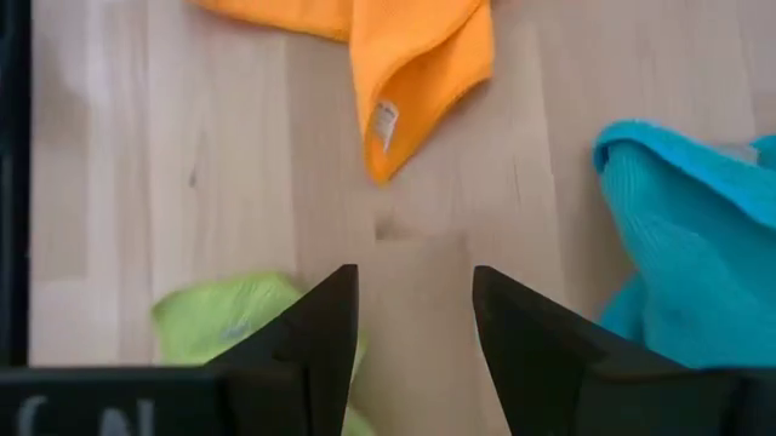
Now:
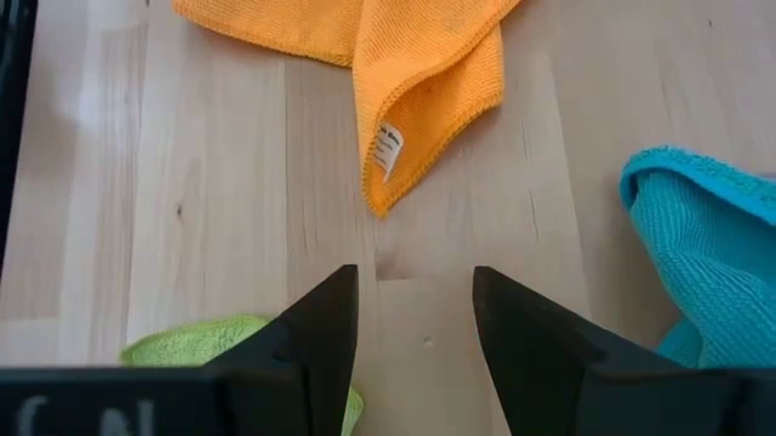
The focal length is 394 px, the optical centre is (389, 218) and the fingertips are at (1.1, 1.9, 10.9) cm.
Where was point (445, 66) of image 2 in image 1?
[436, 43]
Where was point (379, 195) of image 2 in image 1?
[380, 165]
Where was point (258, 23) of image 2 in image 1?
[257, 0]
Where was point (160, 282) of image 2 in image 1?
[180, 246]
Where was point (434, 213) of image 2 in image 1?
[429, 180]
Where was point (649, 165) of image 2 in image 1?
[618, 136]
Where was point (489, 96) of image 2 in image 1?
[479, 70]
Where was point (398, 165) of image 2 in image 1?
[395, 137]
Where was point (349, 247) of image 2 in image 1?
[352, 212]
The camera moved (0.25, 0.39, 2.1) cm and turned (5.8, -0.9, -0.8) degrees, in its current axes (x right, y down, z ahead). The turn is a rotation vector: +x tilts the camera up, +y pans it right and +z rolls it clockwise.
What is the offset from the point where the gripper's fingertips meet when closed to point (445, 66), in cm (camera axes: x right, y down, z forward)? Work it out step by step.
Same point in image 1: (436, 43)
Lens distortion: small
Without the rotation = (436, 43) rotated by (-5.8, 0.9, 0.8) degrees = (442, 89)
Parallax in y = 89 - 66 = 23 px
Pixels from centre = 89 - 218 = -129 px
Depth = (focal length * move down - pixels from centre * move ahead) / parallax = (394 * 0.39 - (-129) * 2.1) / 23 = (153.66 - (-270.9)) / 23 = 424.56 / 23 = 18.5 cm
Right of the camera = (x - centre x) * depth / focal length = (445 - 389) * 18.5 / 394 = 2.6 cm
Down from the camera = (y - centre y) * depth / focal length = (66 - 218) * 18.5 / 394 = -7.1 cm
Offset = (right, down, depth) - fingertips = (2.6, -7.1, 18.5) - (1.1, 1.9, 10.9) = (1.5, -9.0, 7.6) cm
Is that point where the fingertips would close? no
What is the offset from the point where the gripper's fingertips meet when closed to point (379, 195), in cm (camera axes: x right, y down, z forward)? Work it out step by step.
Same point in image 1: (380, 165)
Lens distortion: small
Without the rotation = (380, 165) rotated by (-5.8, 0.9, 0.8) degrees = (387, 205)
Parallax in y = 205 - 195 = 10 px
Pixels from centre = 205 - 218 = -13 px
Depth = (focal length * move down - pixels from centre * move ahead) / parallax = (394 * 0.39 - (-13) * 2.1) / 10 = (153.66 - (-27.3)) / 10 = 180.96 / 10 = 18.1 cm
Right of the camera = (x - centre x) * depth / focal length = (379 - 389) * 18.1 / 394 = -0.5 cm
Down from the camera = (y - centre y) * depth / focal length = (195 - 218) * 18.1 / 394 = -1.1 cm
Offset = (right, down, depth) - fingertips = (-0.5, -1.1, 18.1) - (1.1, 1.9, 10.9) = (-1.6, -3.0, 7.2) cm
Is that point where the fingertips would close? no
